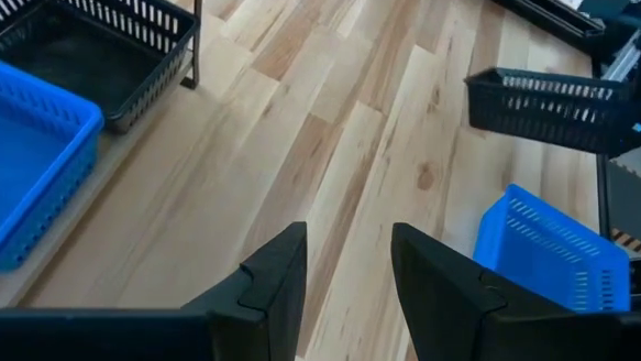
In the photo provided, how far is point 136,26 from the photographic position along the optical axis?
0.315 meters

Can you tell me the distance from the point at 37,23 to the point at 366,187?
33.9 centimetres

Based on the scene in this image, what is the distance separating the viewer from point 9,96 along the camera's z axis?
9.03 inches

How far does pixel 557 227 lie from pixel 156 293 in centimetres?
40.3

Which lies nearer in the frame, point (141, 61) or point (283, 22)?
point (141, 61)

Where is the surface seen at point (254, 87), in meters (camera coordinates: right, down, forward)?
(-0.073, -0.103, 0.396)

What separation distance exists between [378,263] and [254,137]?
0.181 m

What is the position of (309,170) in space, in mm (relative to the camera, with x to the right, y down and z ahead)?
(-11, -11, 375)

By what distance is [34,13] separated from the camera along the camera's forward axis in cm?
31.0

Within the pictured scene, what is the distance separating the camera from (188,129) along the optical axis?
0.353 meters

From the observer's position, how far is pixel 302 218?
351 mm

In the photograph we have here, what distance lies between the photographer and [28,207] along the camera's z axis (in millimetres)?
190

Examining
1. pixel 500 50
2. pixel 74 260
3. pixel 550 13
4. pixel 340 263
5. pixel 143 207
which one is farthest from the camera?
pixel 550 13

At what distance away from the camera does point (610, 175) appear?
51.5 centimetres

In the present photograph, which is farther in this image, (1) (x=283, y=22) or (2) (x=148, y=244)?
(1) (x=283, y=22)

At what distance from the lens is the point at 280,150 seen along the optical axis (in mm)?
374

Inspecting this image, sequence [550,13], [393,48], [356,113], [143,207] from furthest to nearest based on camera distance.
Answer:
[550,13]
[393,48]
[356,113]
[143,207]

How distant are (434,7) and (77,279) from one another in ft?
1.901

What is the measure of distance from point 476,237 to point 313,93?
0.249 metres

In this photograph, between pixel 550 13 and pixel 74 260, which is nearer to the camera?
pixel 74 260

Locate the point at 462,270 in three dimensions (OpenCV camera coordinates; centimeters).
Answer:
(3.0, 1.9, 7.4)

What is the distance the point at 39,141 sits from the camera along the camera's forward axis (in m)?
0.255

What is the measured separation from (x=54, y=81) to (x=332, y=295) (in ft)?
0.988
